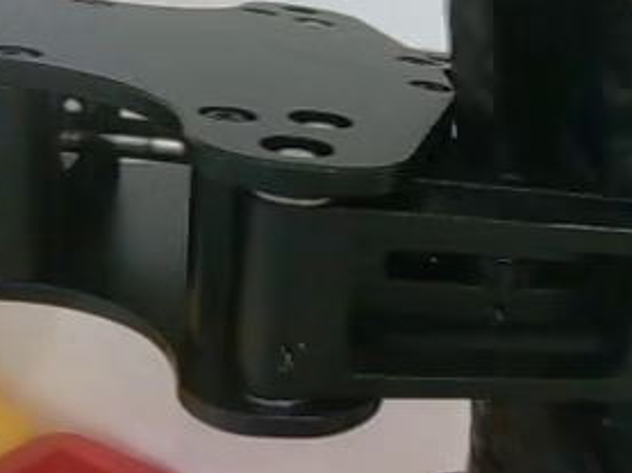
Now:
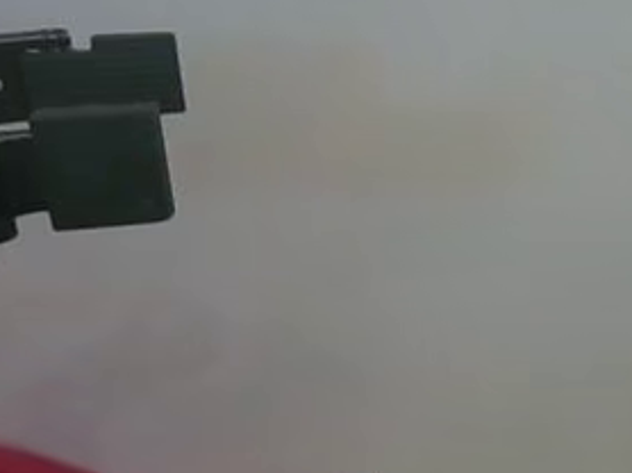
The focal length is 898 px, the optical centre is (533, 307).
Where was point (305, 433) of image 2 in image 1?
out of view
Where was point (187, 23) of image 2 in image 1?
hidden
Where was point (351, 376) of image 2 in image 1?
out of view
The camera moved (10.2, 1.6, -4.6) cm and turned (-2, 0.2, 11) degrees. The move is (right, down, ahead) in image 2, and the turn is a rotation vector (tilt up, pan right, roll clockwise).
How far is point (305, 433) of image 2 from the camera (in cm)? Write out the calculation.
Match in image 1: out of view, so can't triangulate
Estimated depth ≈ 37.2 cm
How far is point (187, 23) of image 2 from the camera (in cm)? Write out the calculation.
Match in image 1: hidden, so can't triangulate
Estimated depth ≈ 31.2 cm
